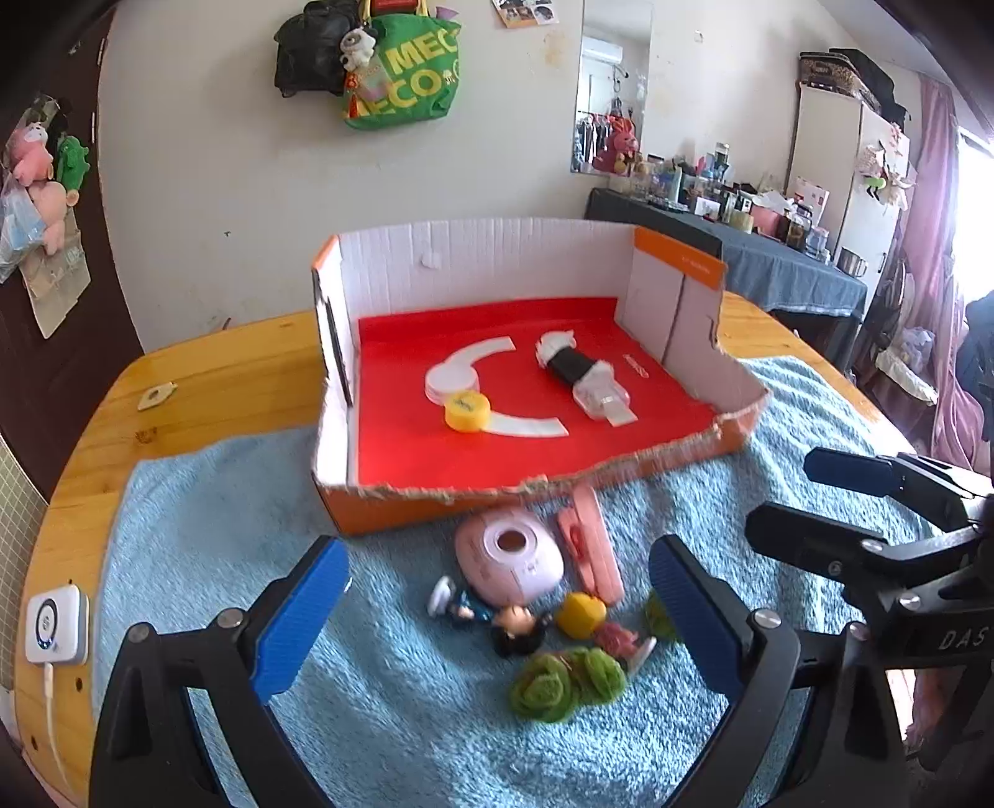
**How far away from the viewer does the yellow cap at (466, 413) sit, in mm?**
Around 243 mm.

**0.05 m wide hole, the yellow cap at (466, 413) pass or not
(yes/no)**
Yes.

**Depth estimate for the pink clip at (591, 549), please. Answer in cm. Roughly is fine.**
Around 17 cm.

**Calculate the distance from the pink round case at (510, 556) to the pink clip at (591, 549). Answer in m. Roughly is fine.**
Around 0.04 m.

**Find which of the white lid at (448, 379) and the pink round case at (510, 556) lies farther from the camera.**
The white lid.

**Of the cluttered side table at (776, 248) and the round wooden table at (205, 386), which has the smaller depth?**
The round wooden table.

